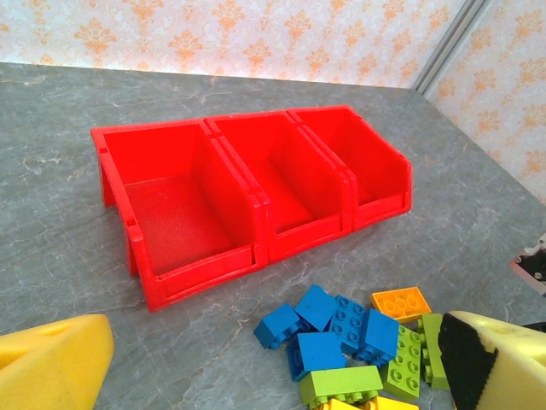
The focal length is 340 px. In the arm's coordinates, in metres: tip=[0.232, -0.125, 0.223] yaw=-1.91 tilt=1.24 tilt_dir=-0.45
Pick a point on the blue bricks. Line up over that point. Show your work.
Blue bricks: pixel (333, 325)
Where the gripper would land: below the image
Error right in the image ≈ 0.121 m
Error up in the image ≈ 0.104 m
Image right, in the arm's axes = (cos(yaw), sin(yaw)) = (cos(-1.91), sin(-1.91)) = (-0.333, -0.943)
Image up, in the arm's axes = (-sin(yaw), cos(yaw)) = (0.943, -0.333)
Move = error right × image right + error up × image up = 0.121 × (-0.333, -0.943) + 0.104 × (0.943, -0.333) = (0.058, -0.149) m
Goal = tip + move = (0.232, -0.125) + (0.058, -0.149) = (0.290, -0.274) m
Length of the move = √(0.058² + (-0.149)²) = 0.160 m
Lined up already (within 0.02 m)? 0.160 ≥ 0.02, so no
